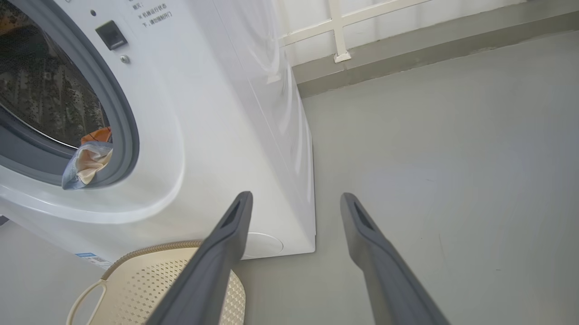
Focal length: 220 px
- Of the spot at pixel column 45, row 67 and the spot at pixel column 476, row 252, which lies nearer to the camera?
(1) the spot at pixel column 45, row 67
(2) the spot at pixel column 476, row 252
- 2
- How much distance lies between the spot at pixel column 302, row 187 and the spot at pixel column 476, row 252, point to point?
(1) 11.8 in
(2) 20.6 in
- 1
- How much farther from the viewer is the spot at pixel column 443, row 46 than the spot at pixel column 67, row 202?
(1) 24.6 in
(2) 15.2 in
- 2
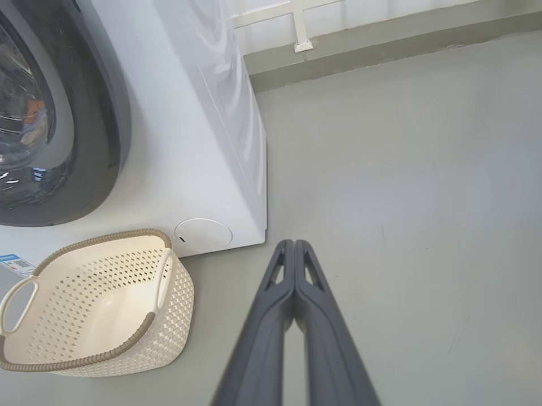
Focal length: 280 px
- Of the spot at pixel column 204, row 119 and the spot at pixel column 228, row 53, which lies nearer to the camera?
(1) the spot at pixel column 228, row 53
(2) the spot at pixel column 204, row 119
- 2
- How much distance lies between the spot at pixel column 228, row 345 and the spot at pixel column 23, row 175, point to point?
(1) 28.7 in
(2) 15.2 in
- 2
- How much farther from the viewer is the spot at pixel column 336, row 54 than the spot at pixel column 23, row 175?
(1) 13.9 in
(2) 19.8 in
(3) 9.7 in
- 2
